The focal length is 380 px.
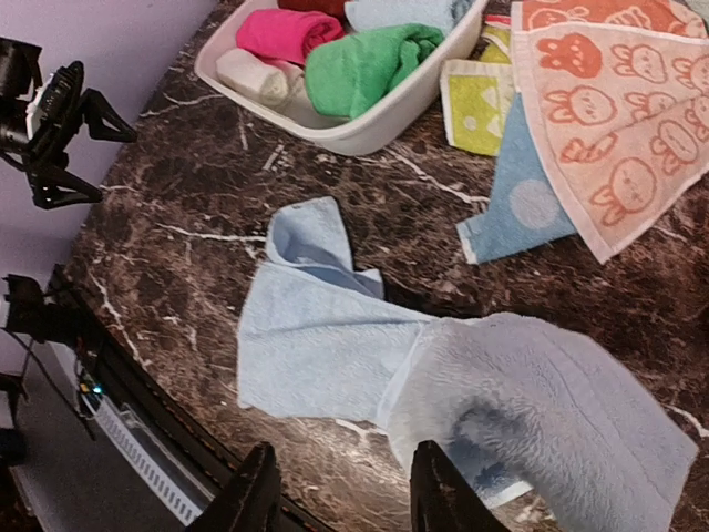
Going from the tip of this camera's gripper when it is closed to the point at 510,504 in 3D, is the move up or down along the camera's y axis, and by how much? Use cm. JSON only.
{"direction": "down", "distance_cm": 13.6}

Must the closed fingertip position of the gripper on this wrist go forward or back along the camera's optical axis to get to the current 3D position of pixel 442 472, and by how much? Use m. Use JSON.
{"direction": "back", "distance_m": 0.019}

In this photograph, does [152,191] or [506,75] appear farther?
[152,191]

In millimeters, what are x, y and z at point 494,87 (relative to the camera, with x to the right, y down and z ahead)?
(146, -175, 322)

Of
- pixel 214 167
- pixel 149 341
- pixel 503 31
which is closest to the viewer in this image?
pixel 503 31

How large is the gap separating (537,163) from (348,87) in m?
0.197

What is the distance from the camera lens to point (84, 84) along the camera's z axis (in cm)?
56.6

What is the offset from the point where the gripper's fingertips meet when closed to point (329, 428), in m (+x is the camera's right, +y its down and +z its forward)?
(-0.014, 0.093, 0.228)

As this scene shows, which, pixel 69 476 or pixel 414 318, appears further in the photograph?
pixel 69 476

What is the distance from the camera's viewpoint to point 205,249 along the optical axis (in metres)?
0.447

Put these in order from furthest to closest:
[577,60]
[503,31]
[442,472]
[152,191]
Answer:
[152,191] → [503,31] → [577,60] → [442,472]

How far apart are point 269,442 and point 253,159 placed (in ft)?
1.093

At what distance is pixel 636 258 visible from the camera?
0.253 meters

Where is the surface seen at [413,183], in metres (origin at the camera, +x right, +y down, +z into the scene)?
(0.067, -0.081, 0.357)

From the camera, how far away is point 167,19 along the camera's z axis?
0.648 metres

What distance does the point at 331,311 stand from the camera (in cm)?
32.5

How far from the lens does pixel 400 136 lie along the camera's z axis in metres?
0.378

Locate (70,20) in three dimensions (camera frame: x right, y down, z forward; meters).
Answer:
(-0.517, -0.465, 0.480)

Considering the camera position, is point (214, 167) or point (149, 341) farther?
point (214, 167)

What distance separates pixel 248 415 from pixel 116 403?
24.3 centimetres

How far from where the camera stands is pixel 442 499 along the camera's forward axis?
0.066 m

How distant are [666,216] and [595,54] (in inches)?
6.45

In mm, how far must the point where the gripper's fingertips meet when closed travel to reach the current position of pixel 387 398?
198

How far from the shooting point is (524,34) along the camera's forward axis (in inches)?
11.80

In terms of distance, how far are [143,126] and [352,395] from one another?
630 millimetres

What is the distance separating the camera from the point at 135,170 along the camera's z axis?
22.99 inches

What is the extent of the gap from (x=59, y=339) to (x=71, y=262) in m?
0.199
